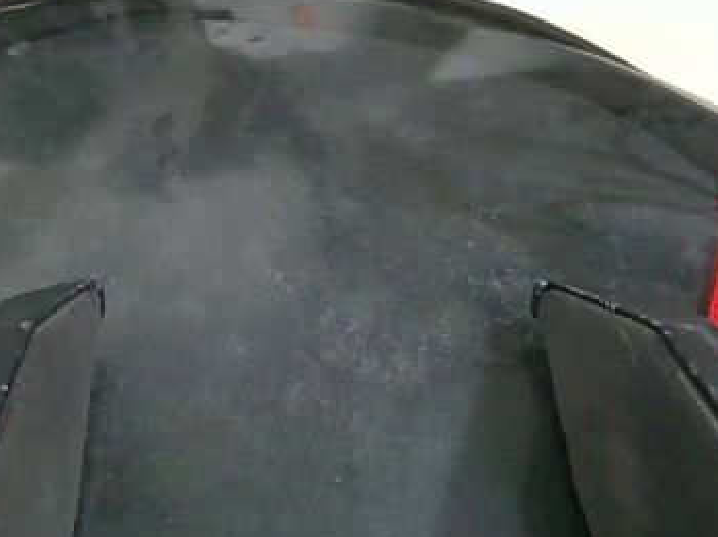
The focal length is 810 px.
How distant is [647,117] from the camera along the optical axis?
5.63 inches

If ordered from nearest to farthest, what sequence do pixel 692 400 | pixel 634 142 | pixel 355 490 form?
pixel 692 400, pixel 355 490, pixel 634 142

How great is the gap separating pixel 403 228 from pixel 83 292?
0.170ft

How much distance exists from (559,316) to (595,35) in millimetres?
110

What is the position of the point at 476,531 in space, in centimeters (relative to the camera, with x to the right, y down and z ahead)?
(1.3, 3.1, 9.8)

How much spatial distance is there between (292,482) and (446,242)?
0.151ft

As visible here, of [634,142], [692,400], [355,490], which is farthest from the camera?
[634,142]

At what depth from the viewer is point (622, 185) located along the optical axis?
135 mm

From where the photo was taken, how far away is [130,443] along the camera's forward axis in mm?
102

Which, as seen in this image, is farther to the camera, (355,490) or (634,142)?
(634,142)

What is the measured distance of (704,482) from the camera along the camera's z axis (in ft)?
0.236

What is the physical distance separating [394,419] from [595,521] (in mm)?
26

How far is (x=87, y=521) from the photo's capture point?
0.095 metres

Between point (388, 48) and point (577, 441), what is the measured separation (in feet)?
0.297

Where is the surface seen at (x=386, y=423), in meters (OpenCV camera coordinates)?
(0.003, 0.020, 0.106)

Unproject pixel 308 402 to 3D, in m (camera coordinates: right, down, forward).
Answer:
(-0.007, 0.018, 0.107)

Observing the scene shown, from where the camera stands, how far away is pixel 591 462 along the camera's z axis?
95mm

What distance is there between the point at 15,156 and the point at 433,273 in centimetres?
7.5

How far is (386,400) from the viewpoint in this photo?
0.108 m

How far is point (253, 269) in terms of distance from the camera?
0.400 ft

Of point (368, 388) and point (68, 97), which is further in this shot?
point (68, 97)

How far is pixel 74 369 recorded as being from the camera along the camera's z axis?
9.1 centimetres

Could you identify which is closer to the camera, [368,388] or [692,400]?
[692,400]
